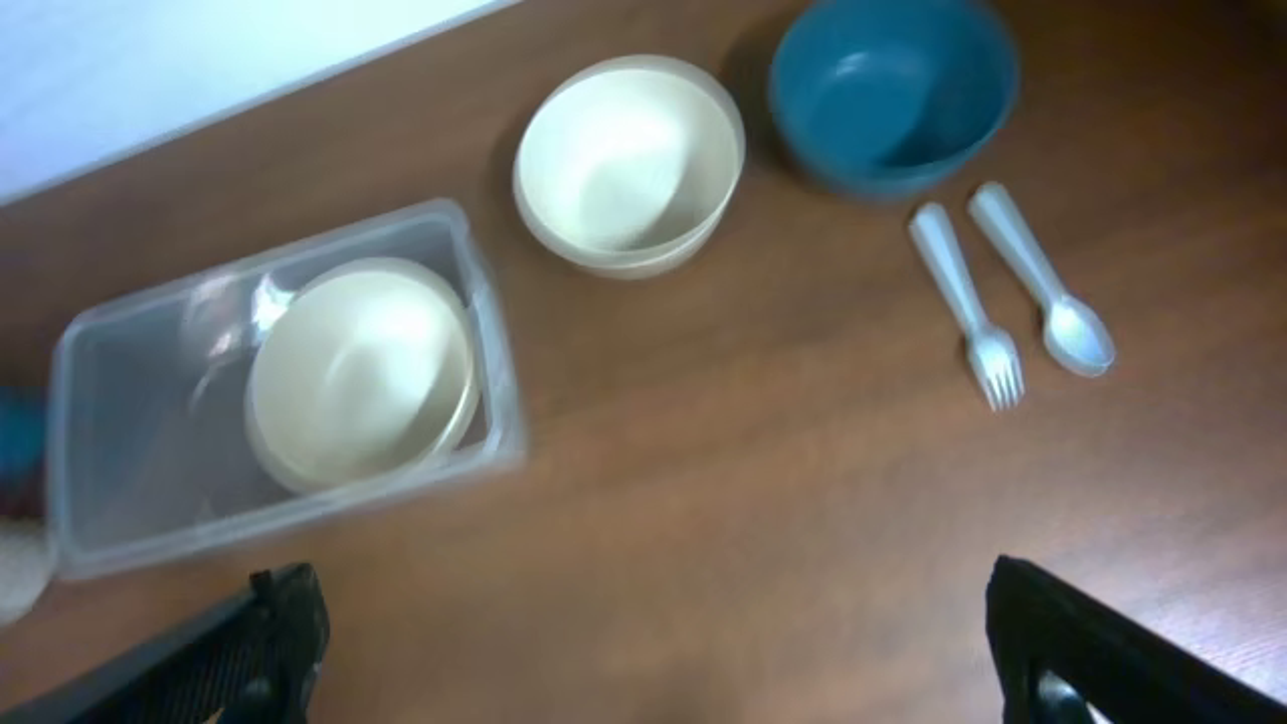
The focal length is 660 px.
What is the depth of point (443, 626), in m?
0.474
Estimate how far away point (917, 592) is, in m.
0.435
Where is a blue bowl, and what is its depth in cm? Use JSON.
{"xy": [895, 69], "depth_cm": 53.3}
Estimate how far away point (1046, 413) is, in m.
0.454
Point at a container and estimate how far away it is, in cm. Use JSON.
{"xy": [163, 491], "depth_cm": 51.6}
